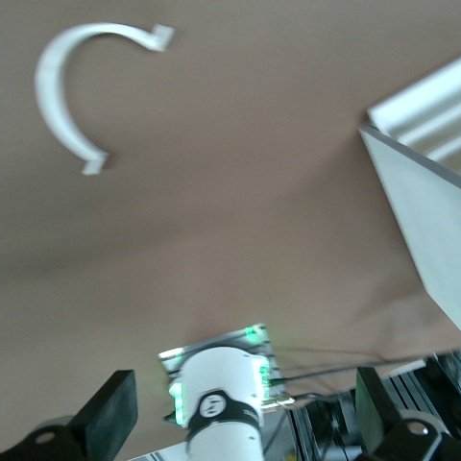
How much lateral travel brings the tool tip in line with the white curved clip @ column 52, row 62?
Left by 235 mm
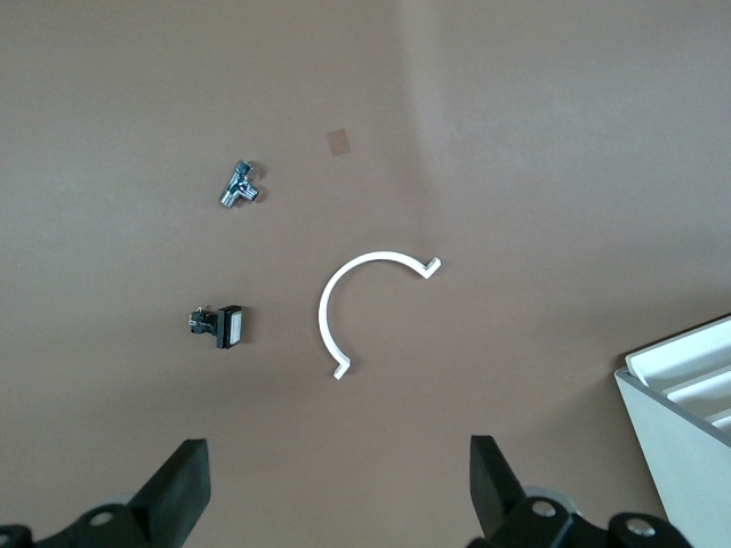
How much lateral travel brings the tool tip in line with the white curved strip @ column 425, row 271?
Right by 79 mm
